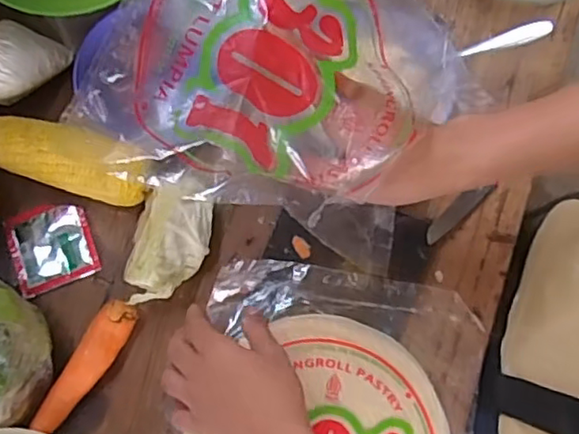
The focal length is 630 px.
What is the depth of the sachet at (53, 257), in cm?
60.4
